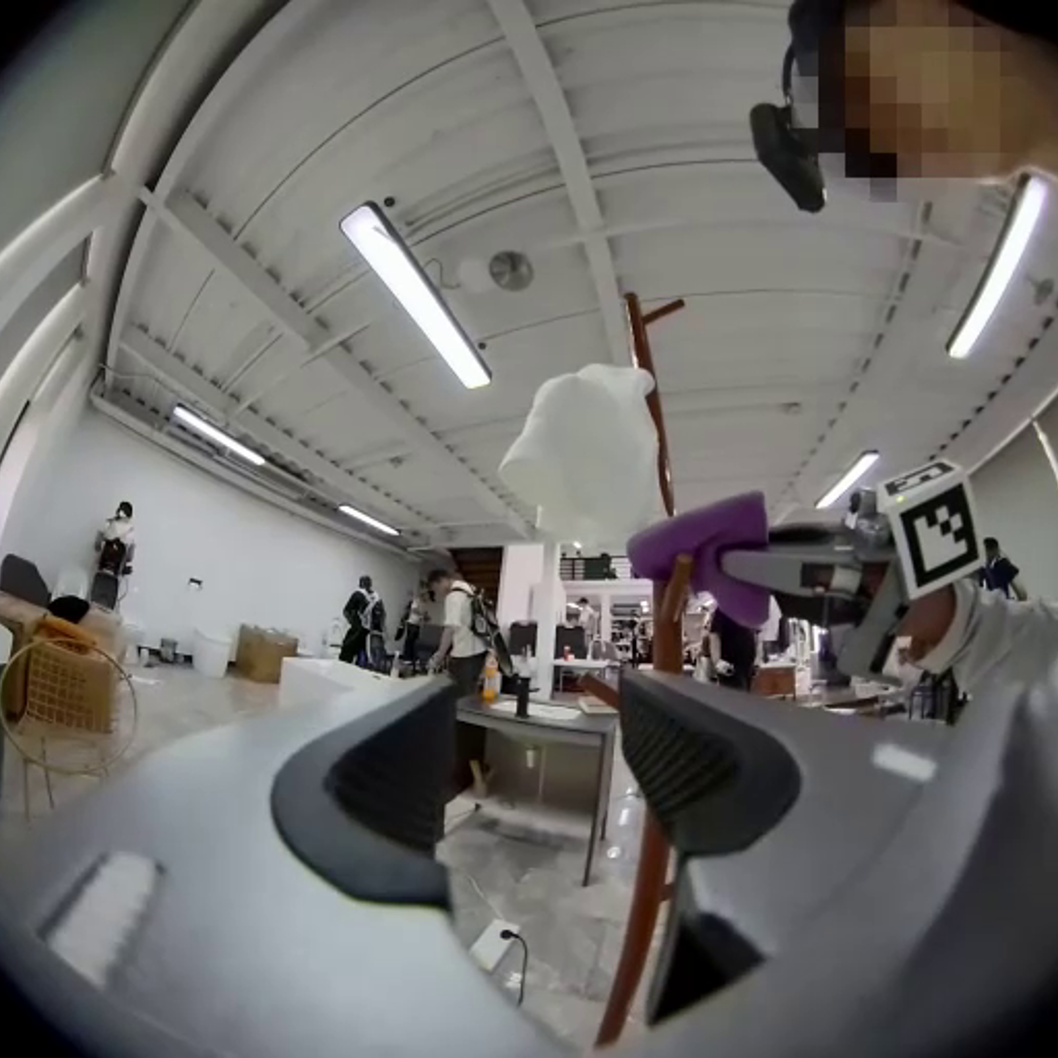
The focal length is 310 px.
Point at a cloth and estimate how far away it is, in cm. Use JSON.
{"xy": [583, 461], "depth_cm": 33.7}
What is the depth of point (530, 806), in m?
1.347
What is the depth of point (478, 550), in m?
5.112
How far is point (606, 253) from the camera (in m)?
1.121
